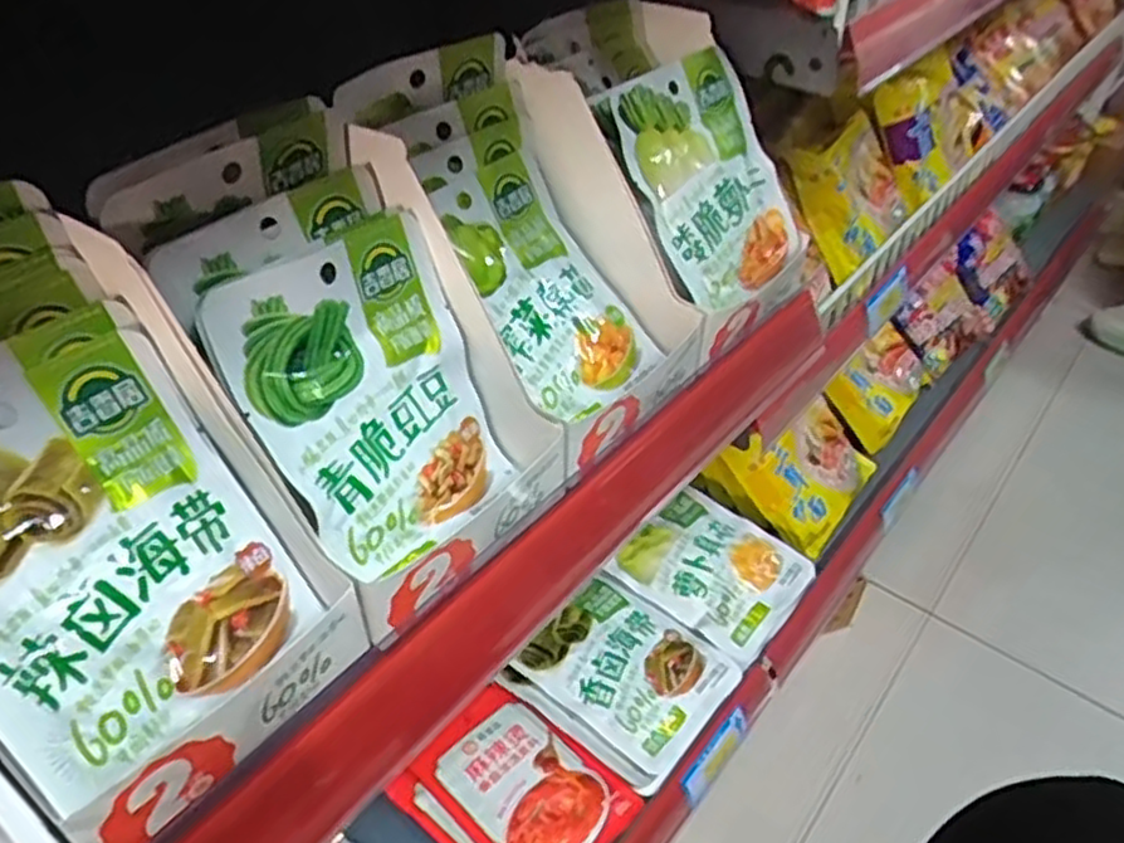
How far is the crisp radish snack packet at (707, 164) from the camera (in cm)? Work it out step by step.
Endpoints: (653, 69), (762, 290)
Real size ≈ 13.2 cm
Size in pixels = √((762 - 653)² + (290 - 69)²) = 246 px
Focal length ≈ 850 px
Depth = focal length · real size / size in pixels = 850 · 13.2 / 246 = 45.6 cm
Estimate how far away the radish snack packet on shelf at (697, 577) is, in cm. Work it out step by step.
Endpoints: (644, 523), (785, 621)
Real size ≈ 15.9 cm
Size in pixels = √((785 - 644)² + (621 - 523)²) = 172 px
Depth = focal length · real size / size in pixels = 850 · 15.9 / 172 = 78.6 cm
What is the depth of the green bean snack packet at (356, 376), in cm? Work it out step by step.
Endpoints: (280, 261), (408, 566)
Real size ≈ 13.9 cm
Size in pixels = √((408 - 280)² + (566 - 261)²) = 331 px
Depth = focal length · real size / size in pixels = 850 · 13.9 / 331 = 35.7 cm
